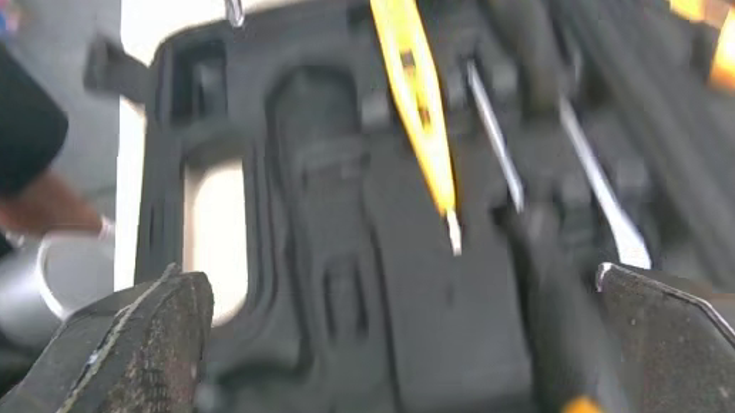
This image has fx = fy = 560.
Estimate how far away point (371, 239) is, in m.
0.199
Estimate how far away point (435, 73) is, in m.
0.231
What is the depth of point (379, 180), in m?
0.209
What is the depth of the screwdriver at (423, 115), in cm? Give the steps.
Actual span: about 1.6 cm
Edges: (402, 121), (442, 111)
Apparent span = sqrt((442 - 402)^2 + (121 - 111)^2) = 41 px
Depth = focal length * actual span / apparent span = 560 * 1.6 / 41 = 21.9 cm
